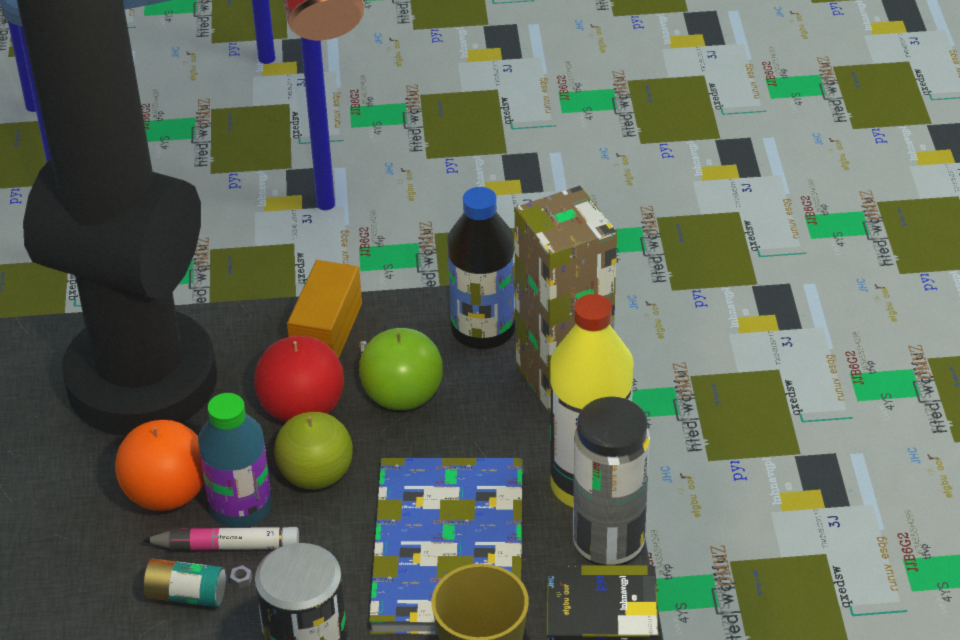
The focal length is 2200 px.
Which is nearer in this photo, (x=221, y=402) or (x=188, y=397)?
(x=221, y=402)

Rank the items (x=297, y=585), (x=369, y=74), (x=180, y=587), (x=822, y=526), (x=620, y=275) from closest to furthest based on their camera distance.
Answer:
(x=297, y=585) < (x=180, y=587) < (x=822, y=526) < (x=620, y=275) < (x=369, y=74)

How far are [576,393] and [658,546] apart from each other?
1067 mm

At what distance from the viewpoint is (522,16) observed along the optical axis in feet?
11.959

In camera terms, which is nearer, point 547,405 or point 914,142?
point 547,405

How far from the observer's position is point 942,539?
2.821 m

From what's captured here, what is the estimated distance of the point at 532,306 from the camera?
1921 millimetres

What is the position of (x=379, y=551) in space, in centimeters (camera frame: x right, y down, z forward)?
(-8.4, 19.4, 183.9)

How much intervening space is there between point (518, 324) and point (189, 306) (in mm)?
329

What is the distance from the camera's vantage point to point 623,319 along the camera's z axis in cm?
312.4

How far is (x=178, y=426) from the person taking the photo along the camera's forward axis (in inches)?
73.94

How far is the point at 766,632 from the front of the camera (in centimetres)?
272.0

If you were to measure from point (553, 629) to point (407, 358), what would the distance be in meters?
0.300

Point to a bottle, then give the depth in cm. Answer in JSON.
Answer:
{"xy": [234, 464], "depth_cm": 182.7}

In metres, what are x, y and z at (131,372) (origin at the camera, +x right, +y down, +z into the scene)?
(-0.308, 0.046, 1.942)

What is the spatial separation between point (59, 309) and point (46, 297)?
34 mm

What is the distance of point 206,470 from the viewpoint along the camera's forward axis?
72.67 inches

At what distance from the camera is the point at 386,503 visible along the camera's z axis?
1.877 meters
